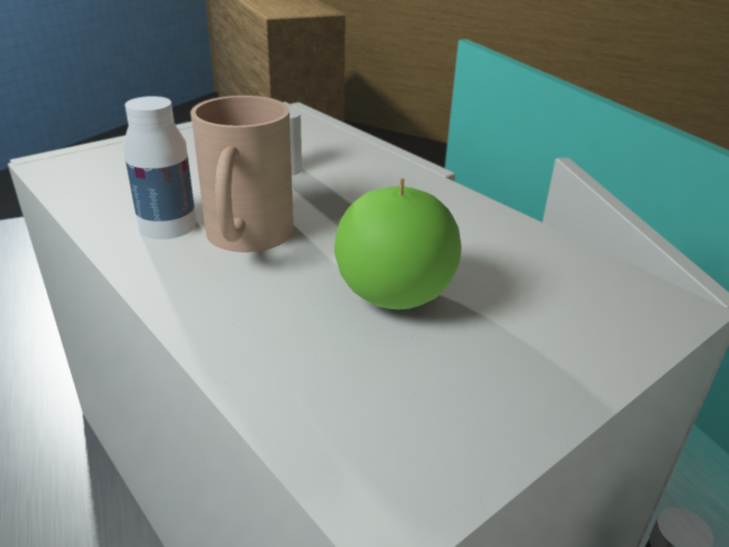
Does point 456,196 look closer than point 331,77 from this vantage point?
Yes

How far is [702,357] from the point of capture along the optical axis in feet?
1.289

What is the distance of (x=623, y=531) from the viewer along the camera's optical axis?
47.5cm

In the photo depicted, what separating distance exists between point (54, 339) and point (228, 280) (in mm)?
543

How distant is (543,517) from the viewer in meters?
0.322

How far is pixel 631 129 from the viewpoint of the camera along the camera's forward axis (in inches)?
36.80

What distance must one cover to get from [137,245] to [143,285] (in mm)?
55

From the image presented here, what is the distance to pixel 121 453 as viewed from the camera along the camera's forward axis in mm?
608

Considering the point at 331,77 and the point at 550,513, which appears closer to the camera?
the point at 550,513

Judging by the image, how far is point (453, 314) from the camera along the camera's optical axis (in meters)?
0.394

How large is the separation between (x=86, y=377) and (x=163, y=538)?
0.571 ft

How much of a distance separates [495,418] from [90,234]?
323 millimetres

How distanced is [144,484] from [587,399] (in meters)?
0.412

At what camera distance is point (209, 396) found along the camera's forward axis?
32.7cm

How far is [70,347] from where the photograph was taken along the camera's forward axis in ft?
2.095

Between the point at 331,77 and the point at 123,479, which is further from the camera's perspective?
the point at 331,77

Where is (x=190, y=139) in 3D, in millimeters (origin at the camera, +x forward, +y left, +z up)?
(629, 175, 134)

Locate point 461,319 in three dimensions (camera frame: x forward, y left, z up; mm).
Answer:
(390, -60, -29)

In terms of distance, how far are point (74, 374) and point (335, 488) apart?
1.647ft

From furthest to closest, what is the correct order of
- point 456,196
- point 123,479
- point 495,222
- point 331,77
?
point 331,77 → point 123,479 → point 456,196 → point 495,222

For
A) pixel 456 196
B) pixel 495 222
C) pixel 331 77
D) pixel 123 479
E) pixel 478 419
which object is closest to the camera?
pixel 478 419

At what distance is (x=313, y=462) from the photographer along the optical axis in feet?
0.961

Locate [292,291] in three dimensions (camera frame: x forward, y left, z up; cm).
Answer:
(41.0, 4.7, -1.2)
